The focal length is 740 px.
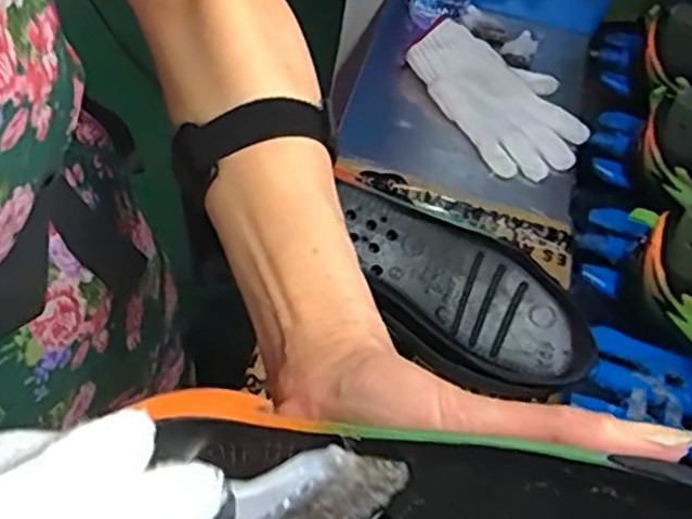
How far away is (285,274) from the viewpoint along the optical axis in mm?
301

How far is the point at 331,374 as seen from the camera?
0.909 ft

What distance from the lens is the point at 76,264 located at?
1.237 feet

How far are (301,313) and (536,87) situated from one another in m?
0.59

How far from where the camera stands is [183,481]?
0.650 feet

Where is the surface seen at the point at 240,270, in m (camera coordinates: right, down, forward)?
(-0.048, 0.004, 0.325)

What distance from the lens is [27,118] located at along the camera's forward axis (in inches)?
9.54

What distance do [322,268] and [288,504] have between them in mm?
100

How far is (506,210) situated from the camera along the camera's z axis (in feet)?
2.40

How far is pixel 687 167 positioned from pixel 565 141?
0.358 feet

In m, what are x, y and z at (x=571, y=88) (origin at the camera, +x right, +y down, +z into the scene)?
(0.240, -0.191, 0.834)

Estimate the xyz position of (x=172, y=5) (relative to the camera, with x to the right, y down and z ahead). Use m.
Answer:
(-0.086, -0.125, 0.344)

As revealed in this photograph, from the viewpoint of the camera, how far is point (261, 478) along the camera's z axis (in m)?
0.22

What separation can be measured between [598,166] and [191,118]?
59.9 centimetres

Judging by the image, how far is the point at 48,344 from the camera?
363 millimetres

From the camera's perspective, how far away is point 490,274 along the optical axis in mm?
634
